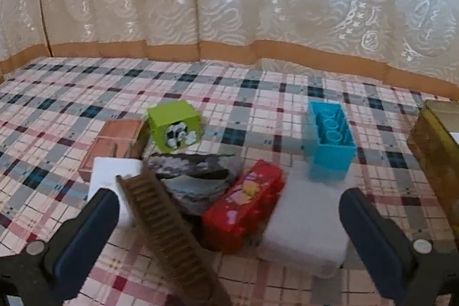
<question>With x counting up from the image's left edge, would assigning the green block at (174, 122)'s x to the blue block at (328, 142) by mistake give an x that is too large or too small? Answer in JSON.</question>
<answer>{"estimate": "too small"}</answer>
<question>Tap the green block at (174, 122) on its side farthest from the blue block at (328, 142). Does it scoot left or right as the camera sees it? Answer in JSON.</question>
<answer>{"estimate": "right"}</answer>
